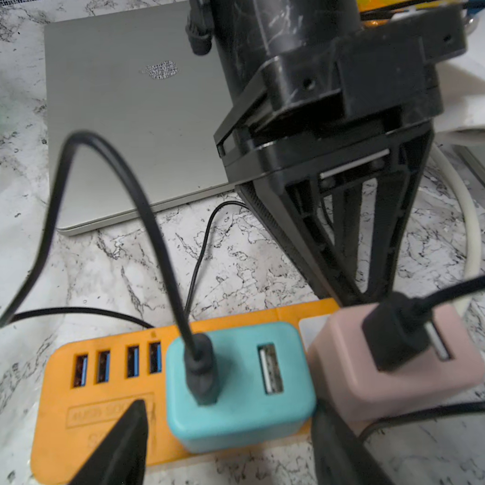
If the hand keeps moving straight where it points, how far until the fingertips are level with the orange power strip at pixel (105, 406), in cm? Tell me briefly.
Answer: 2.0 centimeters forward.
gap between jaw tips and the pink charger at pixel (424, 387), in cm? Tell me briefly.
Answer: Roughly 5.5 centimeters.
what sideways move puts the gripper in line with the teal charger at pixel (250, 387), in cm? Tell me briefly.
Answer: Something like 0.4 centimeters to the right.
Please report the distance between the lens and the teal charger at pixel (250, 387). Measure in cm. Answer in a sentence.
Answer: I'd estimate 8.4 centimeters.
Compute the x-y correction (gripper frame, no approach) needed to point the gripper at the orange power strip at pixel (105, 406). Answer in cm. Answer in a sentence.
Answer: It's 5.1 centimeters to the left and 2.1 centimeters down in the gripper's frame.
